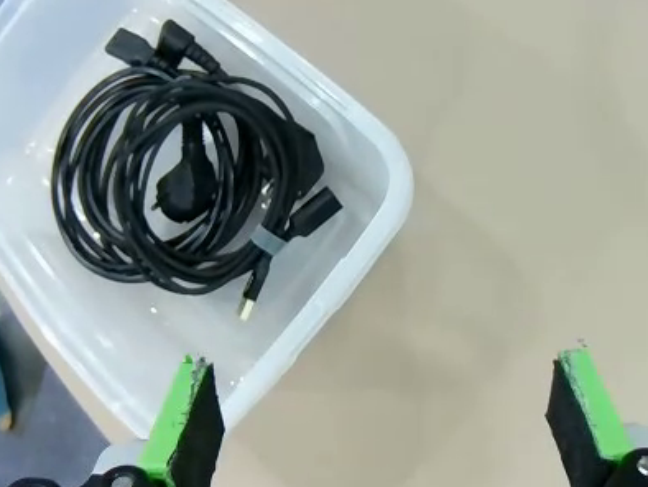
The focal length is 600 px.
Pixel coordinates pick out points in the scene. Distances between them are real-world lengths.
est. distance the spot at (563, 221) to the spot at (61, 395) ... 148.2 centimeters
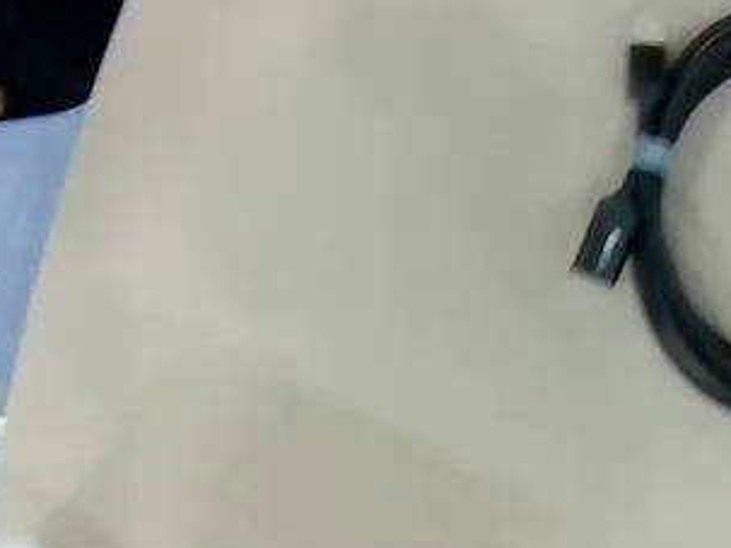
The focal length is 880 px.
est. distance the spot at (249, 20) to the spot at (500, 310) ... 17.3 centimeters
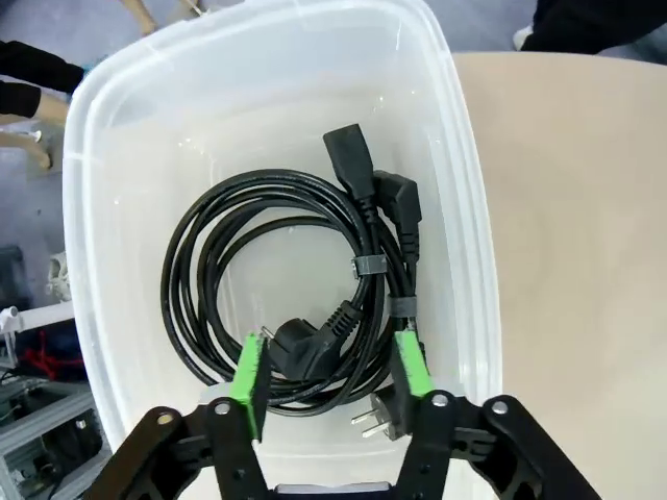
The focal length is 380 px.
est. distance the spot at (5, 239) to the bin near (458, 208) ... 218.5 centimeters
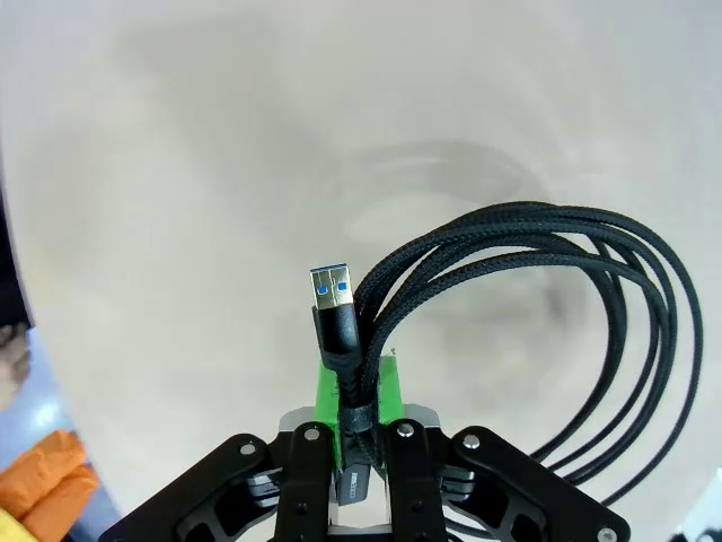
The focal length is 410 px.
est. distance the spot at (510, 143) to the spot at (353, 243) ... 8.7 centimeters
